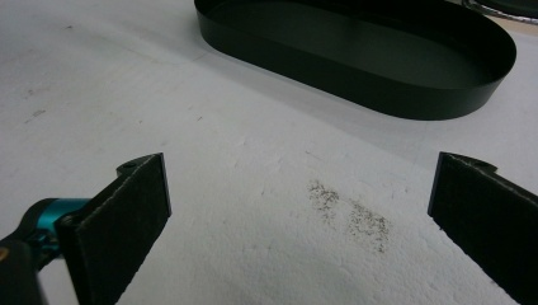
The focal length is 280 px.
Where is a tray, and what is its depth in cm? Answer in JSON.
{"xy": [355, 89], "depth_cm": 21.0}
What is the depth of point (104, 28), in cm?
30.2
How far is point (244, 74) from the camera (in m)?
0.245
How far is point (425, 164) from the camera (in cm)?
18.0
